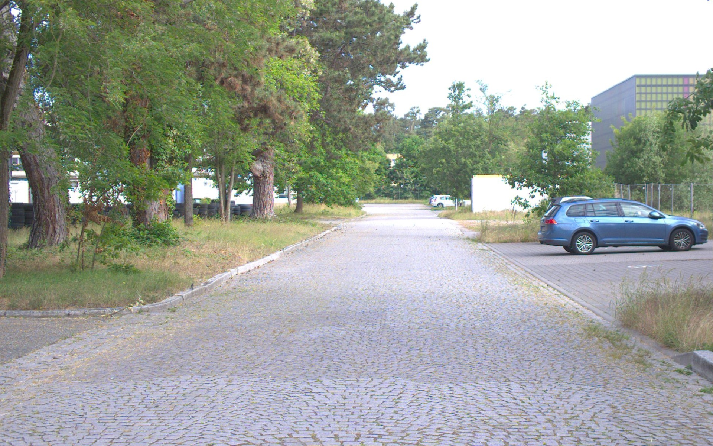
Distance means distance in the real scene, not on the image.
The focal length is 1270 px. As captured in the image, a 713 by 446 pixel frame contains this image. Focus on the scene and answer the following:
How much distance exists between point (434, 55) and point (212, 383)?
4836 cm

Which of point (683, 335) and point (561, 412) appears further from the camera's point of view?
point (683, 335)

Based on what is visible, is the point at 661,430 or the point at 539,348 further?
the point at 539,348

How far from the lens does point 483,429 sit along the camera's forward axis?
8.52 meters

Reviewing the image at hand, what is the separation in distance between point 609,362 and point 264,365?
131 inches

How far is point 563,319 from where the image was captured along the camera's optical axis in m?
16.8

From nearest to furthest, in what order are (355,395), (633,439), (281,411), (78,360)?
(633,439), (281,411), (355,395), (78,360)

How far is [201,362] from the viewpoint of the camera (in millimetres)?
12028

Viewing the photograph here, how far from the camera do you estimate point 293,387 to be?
10183 millimetres

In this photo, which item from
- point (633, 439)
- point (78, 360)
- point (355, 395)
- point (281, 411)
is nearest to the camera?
point (633, 439)

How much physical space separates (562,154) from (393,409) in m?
36.6

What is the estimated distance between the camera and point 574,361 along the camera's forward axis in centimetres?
1218

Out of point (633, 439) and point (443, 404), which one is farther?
point (443, 404)

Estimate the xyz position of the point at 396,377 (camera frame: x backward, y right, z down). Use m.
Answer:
(-10.89, 0.36, 1.35)

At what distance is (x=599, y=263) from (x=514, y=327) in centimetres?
1566

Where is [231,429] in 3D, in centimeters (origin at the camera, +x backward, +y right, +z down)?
(-851, -82, 140)

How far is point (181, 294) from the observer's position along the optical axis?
19504mm

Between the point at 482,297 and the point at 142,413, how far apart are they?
36.8 feet

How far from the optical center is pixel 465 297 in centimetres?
1967

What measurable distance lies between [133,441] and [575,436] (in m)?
2.83

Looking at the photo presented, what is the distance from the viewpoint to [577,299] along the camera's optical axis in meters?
20.8

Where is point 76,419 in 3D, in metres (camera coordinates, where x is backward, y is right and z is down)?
(-8.92, -1.95, 1.40)

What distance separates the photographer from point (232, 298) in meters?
20.1
